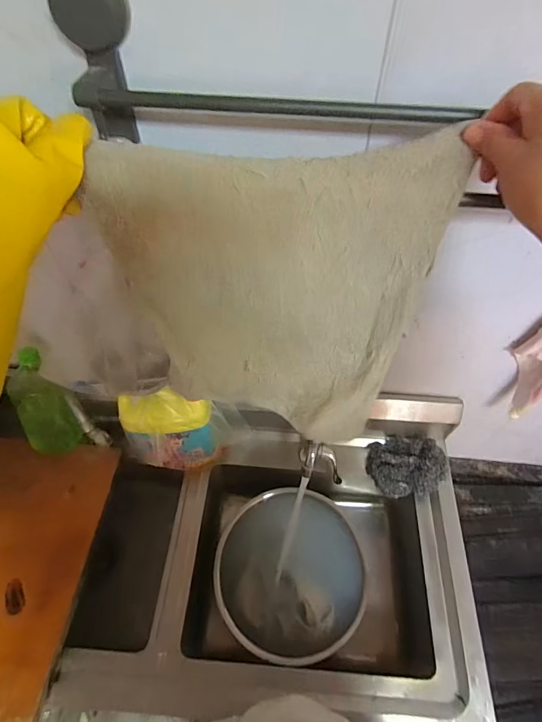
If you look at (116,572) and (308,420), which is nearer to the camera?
(308,420)

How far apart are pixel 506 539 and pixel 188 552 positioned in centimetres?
71.2

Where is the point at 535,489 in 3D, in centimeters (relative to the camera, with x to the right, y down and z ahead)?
(63.9, 30.7, 95.4)

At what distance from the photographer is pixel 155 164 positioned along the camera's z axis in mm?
302

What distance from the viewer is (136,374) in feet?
1.856

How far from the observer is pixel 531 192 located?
0.251 m

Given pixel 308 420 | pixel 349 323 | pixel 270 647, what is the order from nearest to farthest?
pixel 349 323, pixel 308 420, pixel 270 647

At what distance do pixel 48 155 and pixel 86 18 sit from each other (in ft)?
0.459

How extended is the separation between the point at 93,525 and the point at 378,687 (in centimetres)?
53.7

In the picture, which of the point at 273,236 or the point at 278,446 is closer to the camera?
the point at 273,236

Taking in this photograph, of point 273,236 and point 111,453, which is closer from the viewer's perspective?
point 273,236

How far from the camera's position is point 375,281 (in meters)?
0.369

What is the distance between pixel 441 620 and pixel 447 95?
74.5 cm

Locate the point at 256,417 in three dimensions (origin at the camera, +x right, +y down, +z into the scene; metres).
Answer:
(-0.028, 0.112, 0.804)

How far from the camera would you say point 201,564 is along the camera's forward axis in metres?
0.813

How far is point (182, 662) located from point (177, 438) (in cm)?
34.1

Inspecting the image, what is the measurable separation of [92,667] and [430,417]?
0.707m

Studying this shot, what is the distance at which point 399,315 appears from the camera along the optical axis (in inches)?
15.24

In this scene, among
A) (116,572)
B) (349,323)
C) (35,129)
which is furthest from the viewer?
(116,572)

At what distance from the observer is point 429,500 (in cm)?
76.2

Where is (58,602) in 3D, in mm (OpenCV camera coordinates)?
(-344, 391, 665)

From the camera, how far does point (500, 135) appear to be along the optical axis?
0.278 m

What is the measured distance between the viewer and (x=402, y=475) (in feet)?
2.519
